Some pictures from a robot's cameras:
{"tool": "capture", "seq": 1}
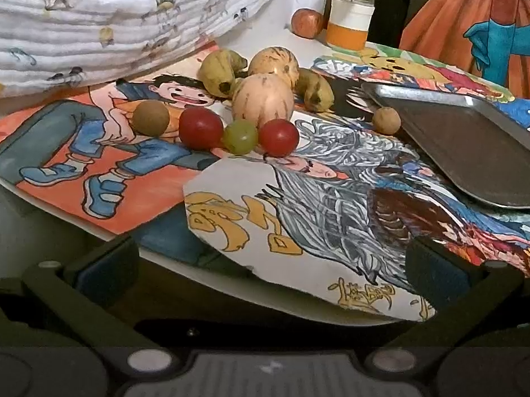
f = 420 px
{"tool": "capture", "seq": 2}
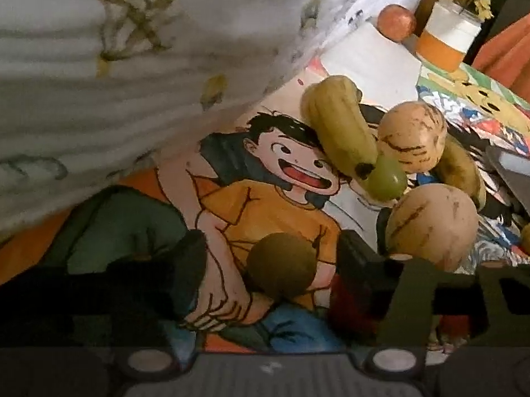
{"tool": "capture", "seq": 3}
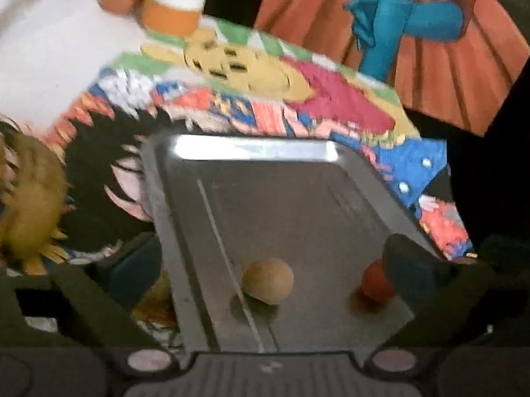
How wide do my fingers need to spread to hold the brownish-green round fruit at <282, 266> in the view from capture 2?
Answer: about 2.9 cm
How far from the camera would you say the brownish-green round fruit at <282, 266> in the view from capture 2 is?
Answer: about 16.1 cm
